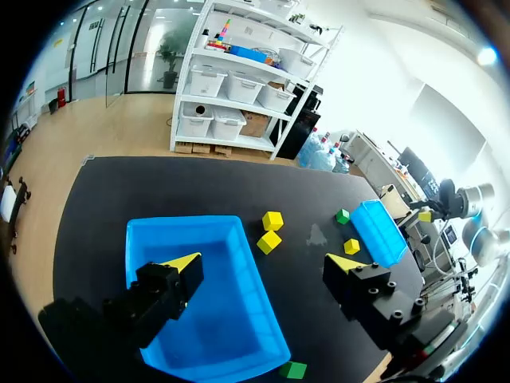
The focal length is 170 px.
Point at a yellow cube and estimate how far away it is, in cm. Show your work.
Pixel: (269, 239)
Edge pixels: (261, 249), (276, 235)
Size in the image = sqrt((276 - 261)^2 + (249 - 235)^2) = 21 px
Real size: about 3.9 cm
Depth = focal length * real size / size in the image = 170 * 3.9 / 21 = 31.6 cm
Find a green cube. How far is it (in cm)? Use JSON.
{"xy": [343, 215], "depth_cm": 44.5}
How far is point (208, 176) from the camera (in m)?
0.379
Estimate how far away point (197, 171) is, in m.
0.376
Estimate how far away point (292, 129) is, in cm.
170.5
